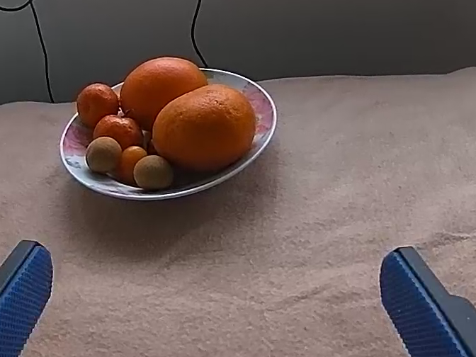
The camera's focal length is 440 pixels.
The smooth large orange @ (203, 130) is the target. Which way does the plate @ (77, 137) have to move in the image to reach it, right or left? -> right
Is the smooth large orange @ (203, 130) too wide for the fingers, given they open to 2.1 in? -> yep
